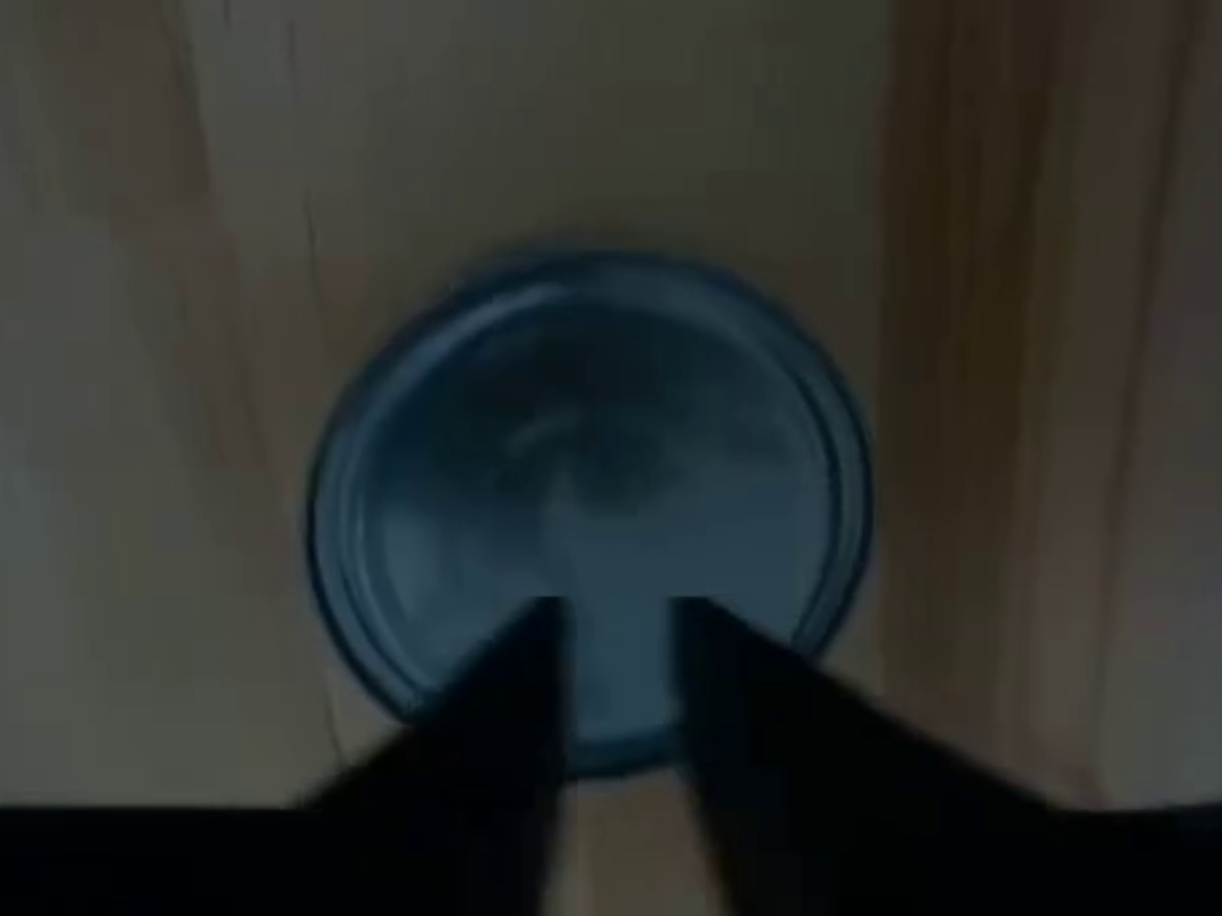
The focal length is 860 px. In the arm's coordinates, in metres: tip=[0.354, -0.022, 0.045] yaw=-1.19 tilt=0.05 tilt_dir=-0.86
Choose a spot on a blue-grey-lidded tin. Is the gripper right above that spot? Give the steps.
Blue-grey-lidded tin: at (592, 507)
Spot straight below the gripper: (591, 526)
Gap right in the picture ≈ 0.000 m
Gap up in the picture ≈ 0.003 m
Picture right, in the arm's axes = (cos(yaw), sin(yaw)) = (cos(-1.19), sin(-1.19)) = (0.372, -0.928)
Picture up, in the arm's axes = (-sin(yaw), cos(yaw)) = (0.928, 0.372)
Move = gap right * picture right + gap up * picture up = 0.000 * (0.372, -0.928) + 0.003 * (0.928, 0.372) = (0.003, 0.001) m
Goal = tip + move = (0.354, -0.022) + (0.003, 0.001) = (0.357, -0.021) m
Length of the move = sqrt(0.003^2 + 0.001^2) = 0.003 m
Lined up (within 0.02 m)? 0.003 < 0.02, so yes
